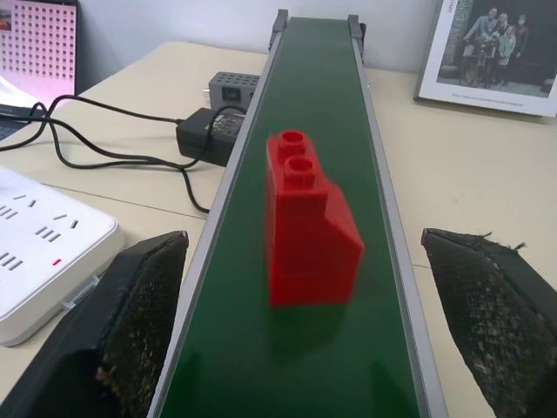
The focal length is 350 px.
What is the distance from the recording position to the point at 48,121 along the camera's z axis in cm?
35.4

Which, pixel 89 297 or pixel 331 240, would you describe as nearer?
pixel 89 297

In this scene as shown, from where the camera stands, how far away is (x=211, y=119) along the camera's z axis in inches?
12.79

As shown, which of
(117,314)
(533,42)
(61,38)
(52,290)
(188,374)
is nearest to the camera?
(117,314)

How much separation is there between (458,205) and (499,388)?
0.260 m

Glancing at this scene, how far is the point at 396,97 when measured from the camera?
19.39 inches

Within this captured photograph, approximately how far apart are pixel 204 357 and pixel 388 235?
0.334 feet

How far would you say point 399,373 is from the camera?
11.7cm

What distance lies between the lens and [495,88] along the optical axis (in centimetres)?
44.5

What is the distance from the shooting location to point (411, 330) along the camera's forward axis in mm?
129

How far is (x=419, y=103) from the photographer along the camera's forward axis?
18.94 inches

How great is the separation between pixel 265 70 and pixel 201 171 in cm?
12.3

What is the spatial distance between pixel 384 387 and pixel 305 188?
0.071 meters

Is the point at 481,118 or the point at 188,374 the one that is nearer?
the point at 188,374

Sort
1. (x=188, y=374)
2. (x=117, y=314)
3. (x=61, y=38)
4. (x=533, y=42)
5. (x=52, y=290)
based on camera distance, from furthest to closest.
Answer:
(x=61, y=38), (x=533, y=42), (x=52, y=290), (x=188, y=374), (x=117, y=314)

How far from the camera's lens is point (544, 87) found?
0.434 m

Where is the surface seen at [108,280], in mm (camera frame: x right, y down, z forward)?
(-34, 14, 68)

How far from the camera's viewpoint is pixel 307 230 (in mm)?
116

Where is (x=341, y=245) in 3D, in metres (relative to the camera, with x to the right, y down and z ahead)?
(0.022, 0.012, 0.120)

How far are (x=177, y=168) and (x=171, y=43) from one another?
433 mm

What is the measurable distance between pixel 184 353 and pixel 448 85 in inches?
18.81

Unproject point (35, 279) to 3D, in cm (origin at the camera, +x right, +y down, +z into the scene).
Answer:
(-14.0, 4.0, 19.5)

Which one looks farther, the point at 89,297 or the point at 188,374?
the point at 188,374
